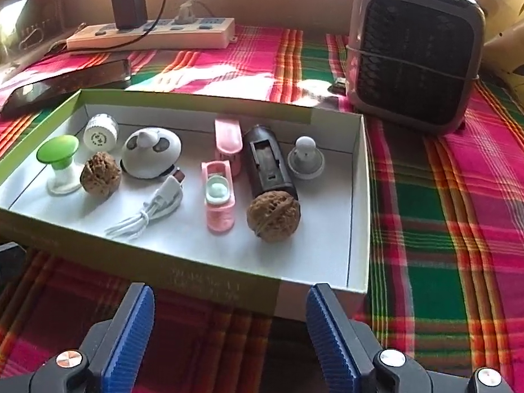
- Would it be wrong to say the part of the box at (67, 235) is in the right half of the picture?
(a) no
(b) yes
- (b) yes
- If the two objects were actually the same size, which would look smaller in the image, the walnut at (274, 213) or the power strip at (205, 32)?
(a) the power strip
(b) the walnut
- (a) the power strip
